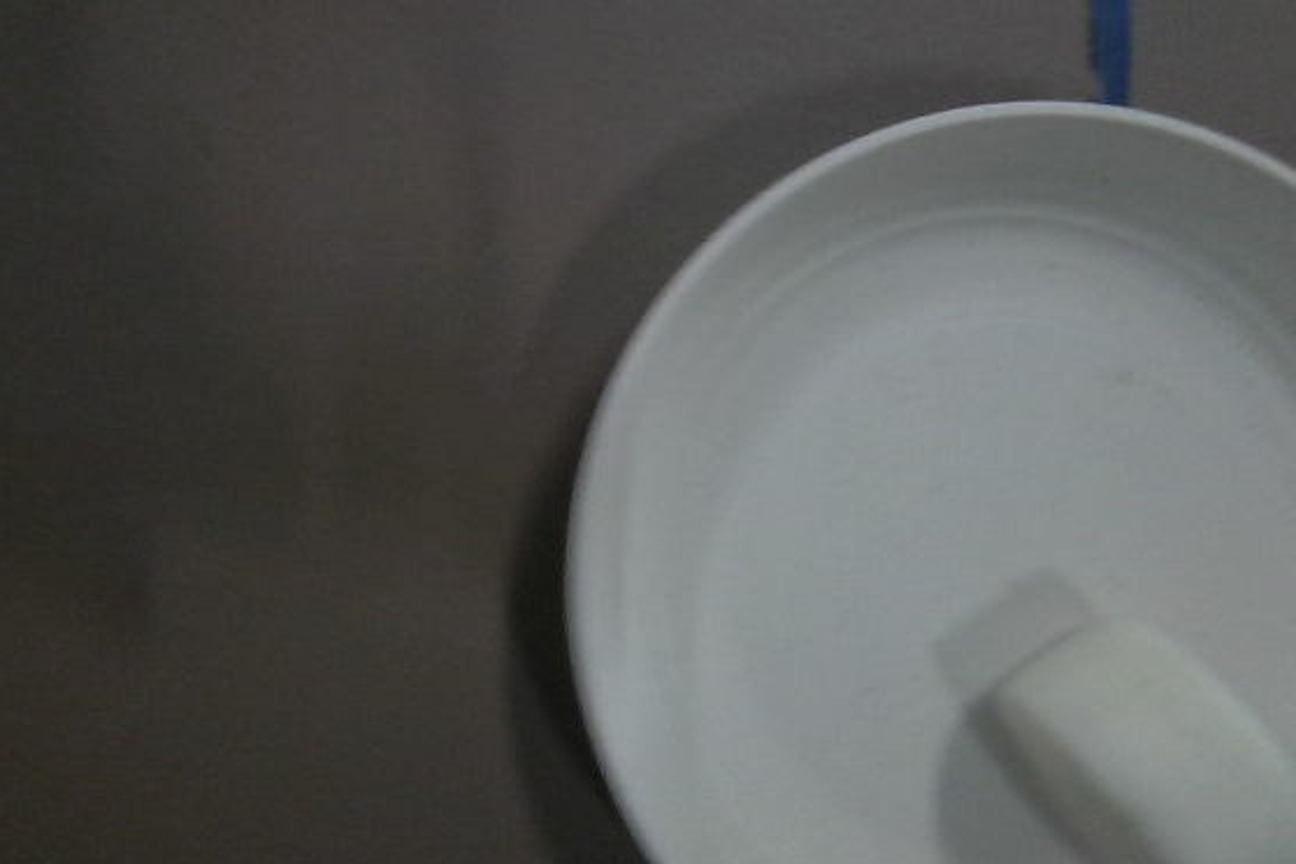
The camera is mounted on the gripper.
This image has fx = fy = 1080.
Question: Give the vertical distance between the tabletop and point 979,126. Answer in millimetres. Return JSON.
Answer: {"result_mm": 24}

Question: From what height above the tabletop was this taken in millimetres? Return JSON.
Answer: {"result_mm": 223}

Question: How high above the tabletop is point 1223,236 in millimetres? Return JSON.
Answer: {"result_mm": 18}

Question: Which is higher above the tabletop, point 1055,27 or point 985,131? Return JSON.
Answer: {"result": "point 985,131"}

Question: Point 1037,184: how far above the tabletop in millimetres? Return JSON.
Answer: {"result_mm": 17}

